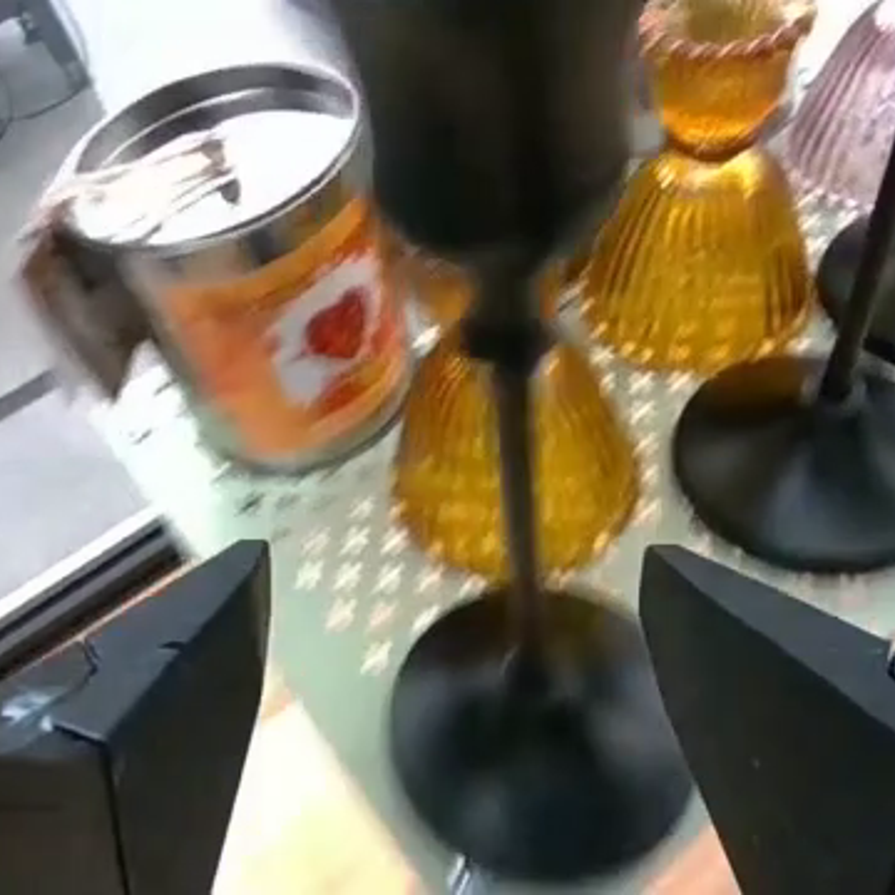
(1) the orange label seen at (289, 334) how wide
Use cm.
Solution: From the image, the width of the orange label seen at (289, 334) is estimated at 6.0 centimeters.
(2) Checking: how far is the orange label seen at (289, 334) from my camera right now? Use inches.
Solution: The orange label seen at (289, 334) lies at roughly 8.0 inches from the camera.
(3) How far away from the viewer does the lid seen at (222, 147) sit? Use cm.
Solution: The distance from the camera to the lid seen at (222, 147) is 20.6 centimeters.
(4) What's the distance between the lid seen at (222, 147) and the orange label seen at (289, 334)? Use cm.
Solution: The lid seen at (222, 147) and the orange label seen at (289, 334) are 5.1 centimeters apart.
